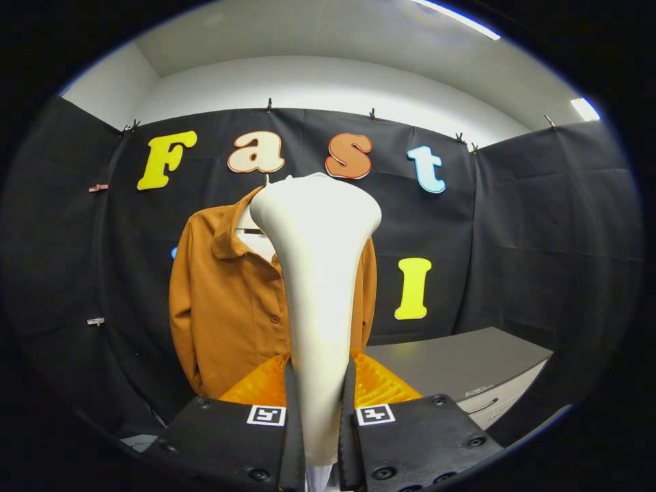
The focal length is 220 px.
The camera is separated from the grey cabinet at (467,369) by 36.2 cm.
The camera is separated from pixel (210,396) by 33.7 cm.
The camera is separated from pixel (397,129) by 93.7 cm.
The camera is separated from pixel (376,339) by 90.0 cm.
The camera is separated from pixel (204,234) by 40.5 cm.
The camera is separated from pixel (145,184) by 69.0 cm.
